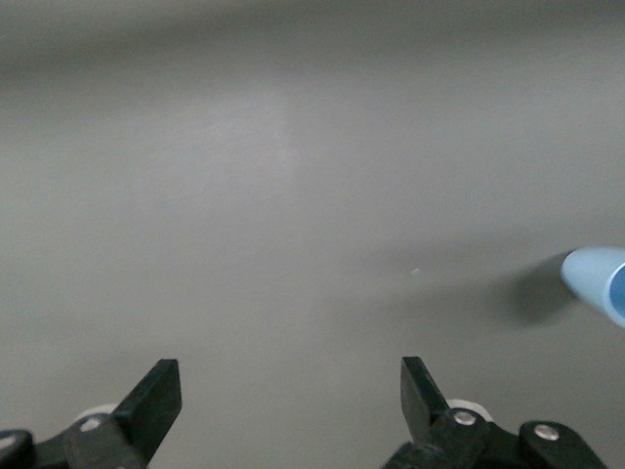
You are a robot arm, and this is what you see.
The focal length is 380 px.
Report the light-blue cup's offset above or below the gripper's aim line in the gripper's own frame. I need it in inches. Up 0.1 in
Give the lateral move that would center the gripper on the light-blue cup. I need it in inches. Right 12.7 in
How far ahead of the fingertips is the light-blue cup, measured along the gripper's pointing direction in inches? Approximately 10.3 in
